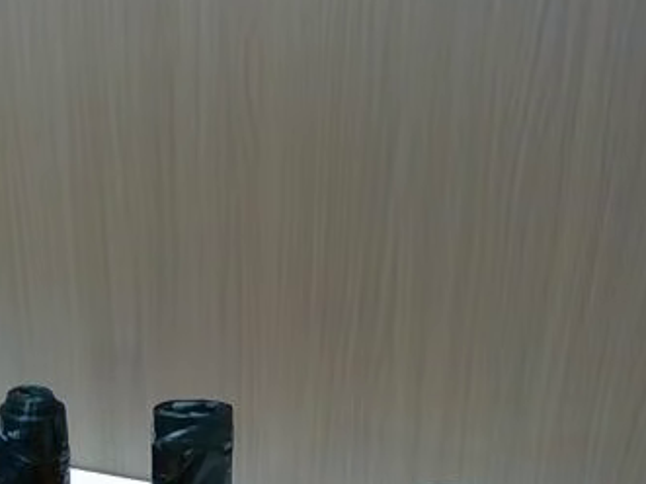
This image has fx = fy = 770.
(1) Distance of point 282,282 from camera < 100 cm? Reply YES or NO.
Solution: YES.
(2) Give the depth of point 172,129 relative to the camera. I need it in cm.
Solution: Around 58.3 cm.
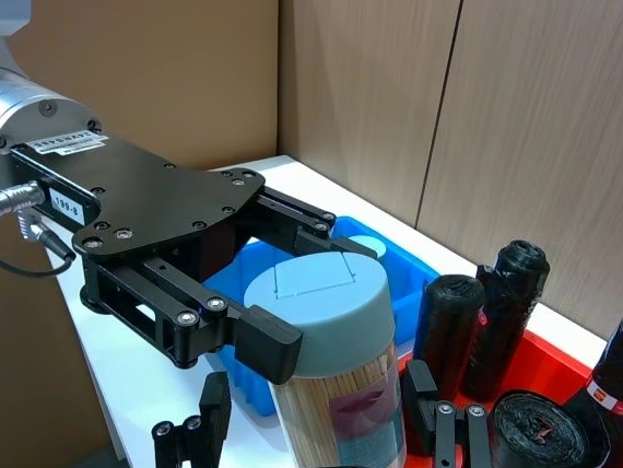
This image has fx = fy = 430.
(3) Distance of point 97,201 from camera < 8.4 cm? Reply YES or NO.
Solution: NO.
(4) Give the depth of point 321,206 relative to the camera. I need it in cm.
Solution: Around 75.8 cm.
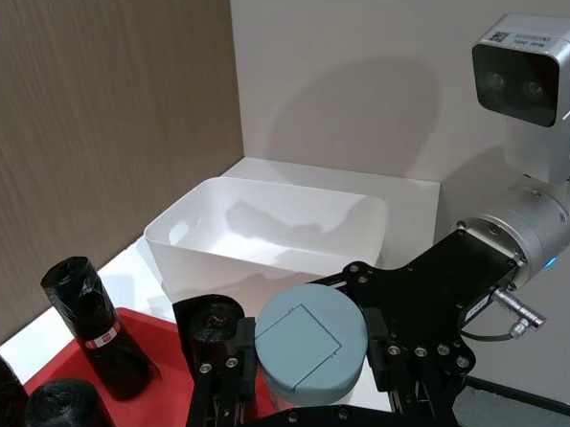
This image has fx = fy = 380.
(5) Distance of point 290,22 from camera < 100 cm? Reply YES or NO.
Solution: YES.
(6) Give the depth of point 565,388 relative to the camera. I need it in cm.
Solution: Around 89.9 cm.
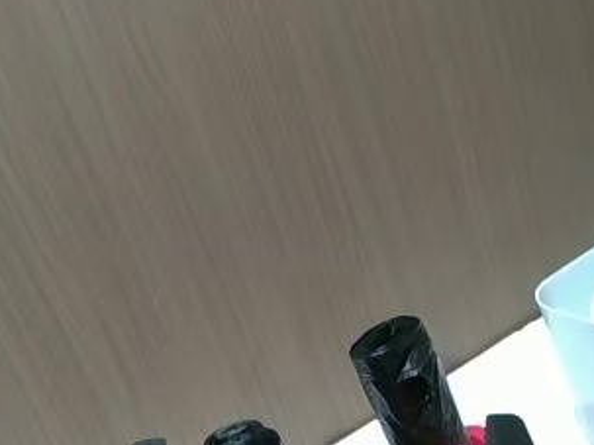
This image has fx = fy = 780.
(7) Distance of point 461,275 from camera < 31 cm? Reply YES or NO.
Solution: NO.
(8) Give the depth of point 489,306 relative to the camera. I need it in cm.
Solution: Around 68.3 cm.
